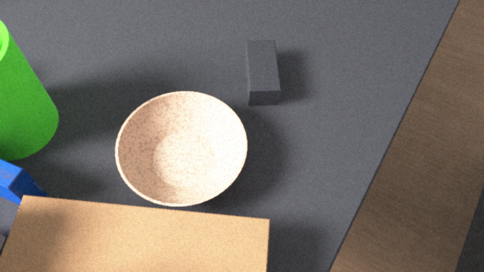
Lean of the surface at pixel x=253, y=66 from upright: 90°
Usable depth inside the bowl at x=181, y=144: 2.5cm
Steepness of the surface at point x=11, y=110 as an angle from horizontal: 90°
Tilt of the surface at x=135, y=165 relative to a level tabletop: 41°
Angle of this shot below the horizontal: 60°
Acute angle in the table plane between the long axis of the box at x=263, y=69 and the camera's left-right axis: 87°
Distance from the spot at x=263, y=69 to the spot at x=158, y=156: 12.7cm
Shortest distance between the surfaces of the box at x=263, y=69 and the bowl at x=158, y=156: 2.9cm
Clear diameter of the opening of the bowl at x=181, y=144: 10.5cm
